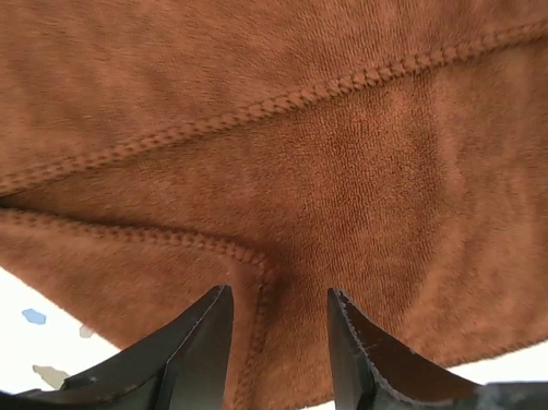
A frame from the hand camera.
- closer one (pixel [43, 148], pixel [462, 388]): pixel [462, 388]
- line length pixel [70, 187] to pixel [462, 388]: 5.7 inches
- nearer of pixel [498, 201] and pixel [48, 11]: pixel [48, 11]
